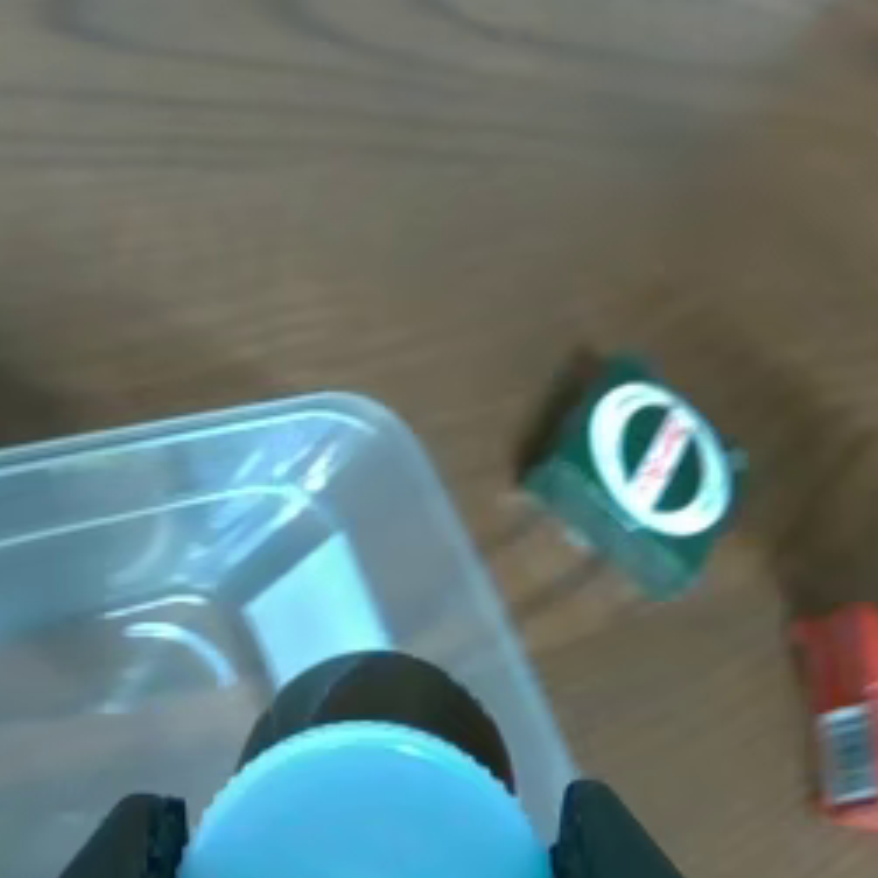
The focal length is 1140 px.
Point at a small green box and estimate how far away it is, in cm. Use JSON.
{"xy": [634, 470], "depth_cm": 37.7}
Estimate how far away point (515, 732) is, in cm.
23.2
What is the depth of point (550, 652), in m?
0.362
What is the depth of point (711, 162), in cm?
52.5
